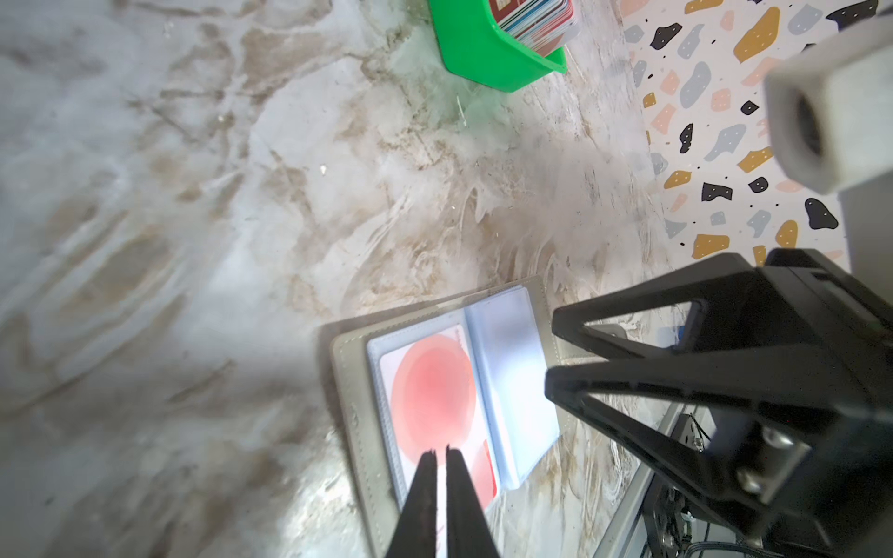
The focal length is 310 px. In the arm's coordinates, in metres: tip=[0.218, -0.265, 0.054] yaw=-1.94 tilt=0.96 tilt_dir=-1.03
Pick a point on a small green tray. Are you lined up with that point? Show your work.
Small green tray: at (482, 53)
Spot straight below the gripper: (365, 450)
Error right in the image ≈ 0.048 m
Error up in the image ≈ 0.197 m
Image right, in the arm's axes = (cos(yaw), sin(yaw)) = (cos(-1.94), sin(-1.94)) = (-0.361, -0.933)
Image up, in the arm's axes = (-sin(yaw), cos(yaw)) = (0.933, -0.361)
Move = error right × image right + error up × image up = 0.048 × (-0.361, -0.933) + 0.197 × (0.933, -0.361) = (0.166, -0.116) m
Target = tip + move = (0.218, -0.265) + (0.166, -0.116) = (0.384, -0.381) m
Distance to move = √(0.166² + (-0.116)²) = 0.203 m
Lined up (within 0.02 m)? 0.203 ≥ 0.02, so no
